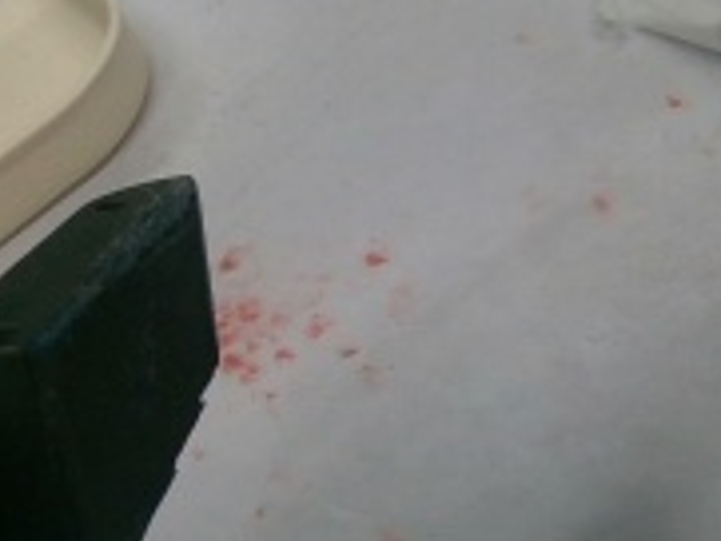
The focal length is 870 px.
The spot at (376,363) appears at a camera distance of 16 cm.
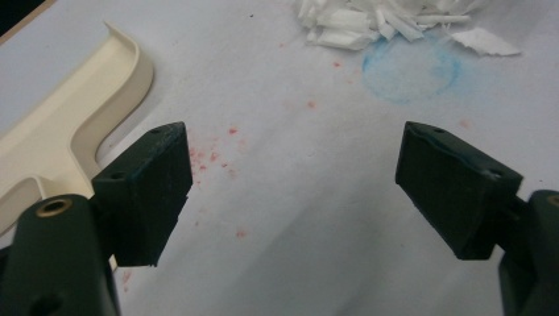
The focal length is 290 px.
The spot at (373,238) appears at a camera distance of 11 cm.
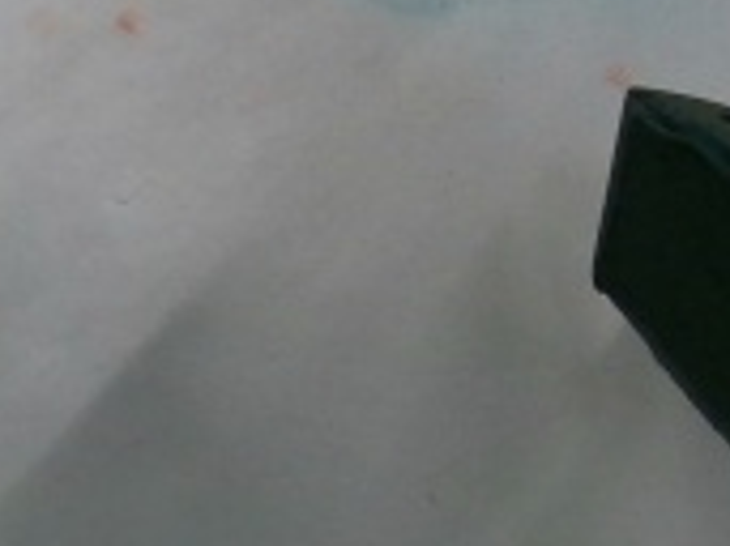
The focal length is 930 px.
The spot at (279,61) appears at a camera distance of 13 cm.
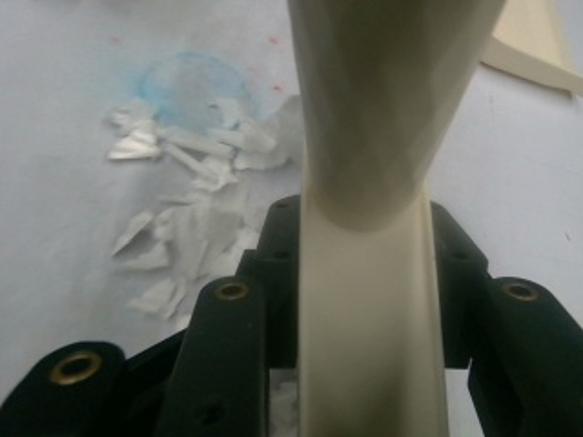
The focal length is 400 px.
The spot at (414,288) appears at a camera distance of 8 cm.
